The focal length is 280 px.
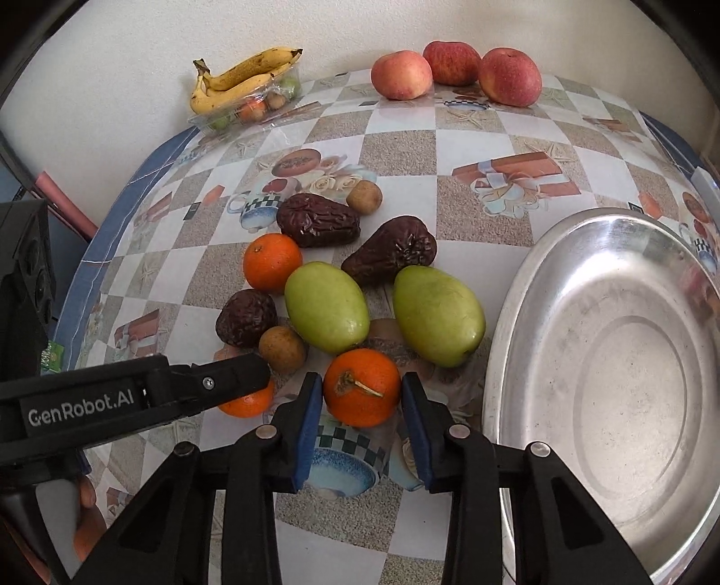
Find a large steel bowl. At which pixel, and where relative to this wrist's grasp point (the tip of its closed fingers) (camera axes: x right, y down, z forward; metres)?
[517, 288], offset (0.069, -0.046, -0.022)

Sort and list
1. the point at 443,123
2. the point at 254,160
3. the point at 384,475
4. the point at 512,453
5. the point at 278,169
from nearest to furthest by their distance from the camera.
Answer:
the point at 512,453
the point at 384,475
the point at 443,123
the point at 278,169
the point at 254,160

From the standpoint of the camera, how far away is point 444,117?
0.691ft

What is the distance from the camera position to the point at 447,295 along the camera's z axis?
0.113 meters

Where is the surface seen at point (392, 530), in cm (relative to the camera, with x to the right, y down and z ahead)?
(1.7, 11.0, 10.4)

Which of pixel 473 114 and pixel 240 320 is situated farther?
pixel 473 114

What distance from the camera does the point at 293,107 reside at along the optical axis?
31.6 centimetres

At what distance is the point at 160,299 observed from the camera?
8.44 inches

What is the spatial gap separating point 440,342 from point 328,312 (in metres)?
0.052

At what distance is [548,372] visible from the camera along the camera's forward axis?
0.116 meters

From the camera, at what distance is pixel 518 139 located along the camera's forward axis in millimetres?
178

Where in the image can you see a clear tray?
(202,122)

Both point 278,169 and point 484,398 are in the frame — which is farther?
point 278,169

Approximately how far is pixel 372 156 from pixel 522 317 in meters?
0.181

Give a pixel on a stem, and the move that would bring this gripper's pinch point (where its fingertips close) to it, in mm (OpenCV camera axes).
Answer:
[362,387], offset (0, -6, -22)

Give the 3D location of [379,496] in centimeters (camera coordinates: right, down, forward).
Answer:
(1.0, 9.3, 11.4)

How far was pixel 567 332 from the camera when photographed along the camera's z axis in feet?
0.395

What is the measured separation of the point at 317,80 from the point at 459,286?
1.522ft

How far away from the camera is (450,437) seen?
0.217 feet

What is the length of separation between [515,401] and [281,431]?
10.2cm
